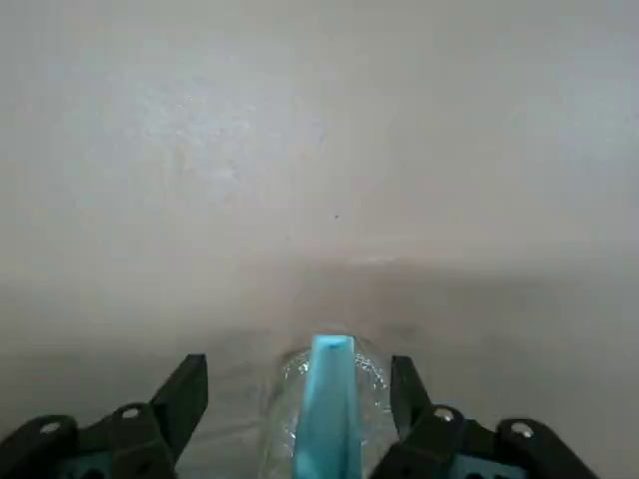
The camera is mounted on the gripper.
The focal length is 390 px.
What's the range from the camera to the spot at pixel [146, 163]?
0.251 metres
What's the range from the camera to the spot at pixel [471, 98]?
0.237 metres
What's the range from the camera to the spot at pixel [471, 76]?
0.236 metres
